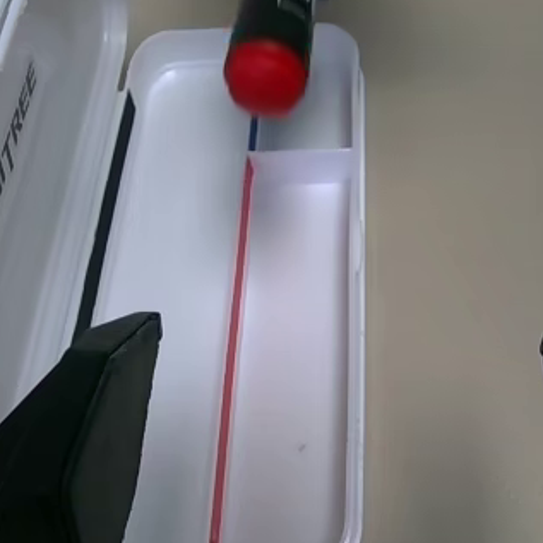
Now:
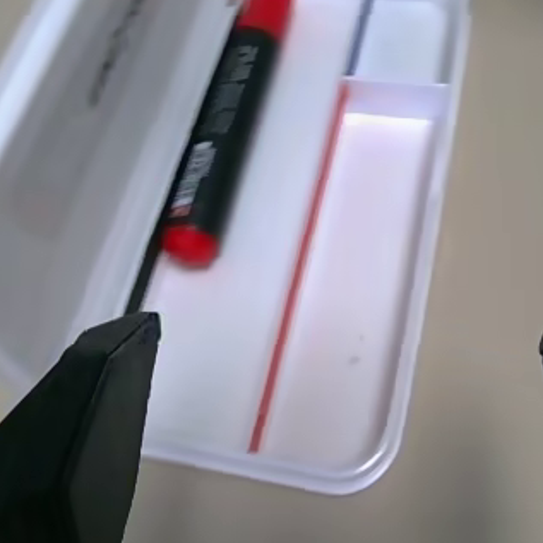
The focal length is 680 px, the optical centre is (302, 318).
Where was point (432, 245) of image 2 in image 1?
[362, 316]
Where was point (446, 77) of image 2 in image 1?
[349, 141]
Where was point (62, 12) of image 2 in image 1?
out of view
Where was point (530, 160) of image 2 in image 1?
[444, 212]
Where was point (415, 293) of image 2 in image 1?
[353, 369]
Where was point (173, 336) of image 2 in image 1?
hidden
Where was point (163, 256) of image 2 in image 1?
hidden
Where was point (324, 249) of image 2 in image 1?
[254, 335]
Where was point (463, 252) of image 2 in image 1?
[394, 317]
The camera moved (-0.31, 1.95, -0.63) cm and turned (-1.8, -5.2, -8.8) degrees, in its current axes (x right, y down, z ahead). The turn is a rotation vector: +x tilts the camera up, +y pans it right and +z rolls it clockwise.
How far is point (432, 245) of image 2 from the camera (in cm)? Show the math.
Same point in image 1: (362, 316)
Lens distortion: small
With the camera's turn undone = (362, 316) rotated by (1.8, 5.2, 8.8) degrees = (426, 309)
Parallax in y = 309 - 245 = 64 px
Pixels from centre = 309 - 318 = -9 px
Depth = (focal length × move down - pixels from centre × move ahead) / parallax = (680 × 1.95 - (-9) × (-0.63)) / 64 = (1326 - 5.67) / 64 = 1320.33 / 64 = 20.6 cm
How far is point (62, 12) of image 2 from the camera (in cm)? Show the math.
Same point in image 1: out of view, so can't triangulate
Estimated depth ≈ 13.9 cm
